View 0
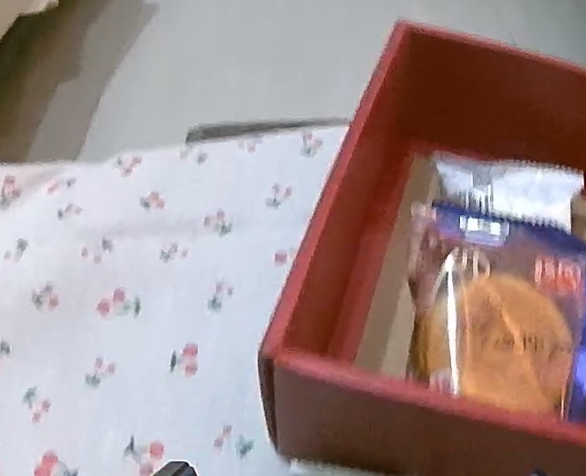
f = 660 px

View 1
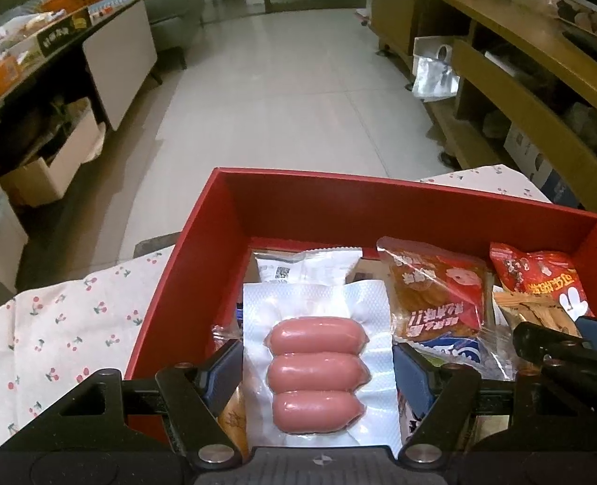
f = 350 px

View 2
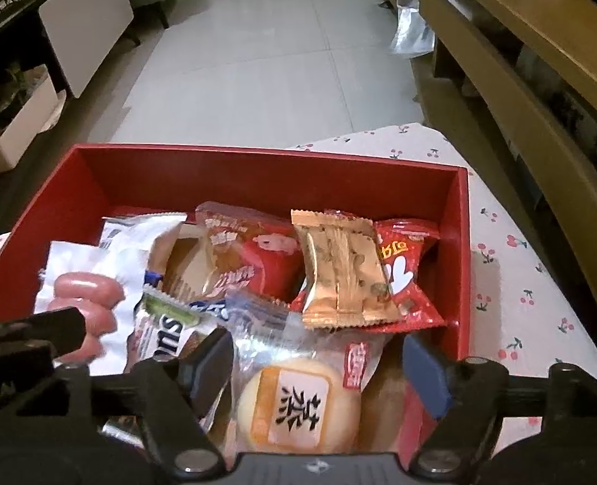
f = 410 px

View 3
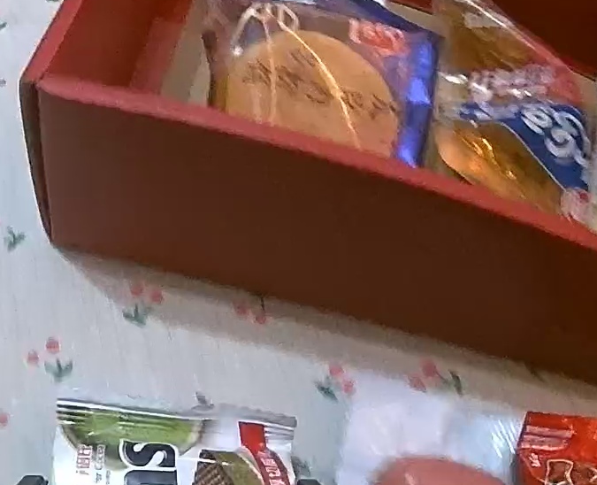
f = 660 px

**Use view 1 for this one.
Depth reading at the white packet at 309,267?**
220mm

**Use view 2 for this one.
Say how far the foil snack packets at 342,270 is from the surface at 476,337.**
99mm

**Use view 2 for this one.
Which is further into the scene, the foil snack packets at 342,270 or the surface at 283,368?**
the foil snack packets at 342,270

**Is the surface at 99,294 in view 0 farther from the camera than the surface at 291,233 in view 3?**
yes

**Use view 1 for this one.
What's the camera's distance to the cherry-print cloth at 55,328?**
226mm

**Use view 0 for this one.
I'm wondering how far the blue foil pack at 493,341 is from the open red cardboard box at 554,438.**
45mm

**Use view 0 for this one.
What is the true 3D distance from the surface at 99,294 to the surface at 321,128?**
143mm

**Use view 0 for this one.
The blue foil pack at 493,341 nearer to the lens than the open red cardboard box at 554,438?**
no

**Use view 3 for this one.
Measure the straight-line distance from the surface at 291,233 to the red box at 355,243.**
17mm

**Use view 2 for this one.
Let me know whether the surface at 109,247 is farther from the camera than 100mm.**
yes

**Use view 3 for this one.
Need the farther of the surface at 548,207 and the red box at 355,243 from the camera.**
the surface at 548,207

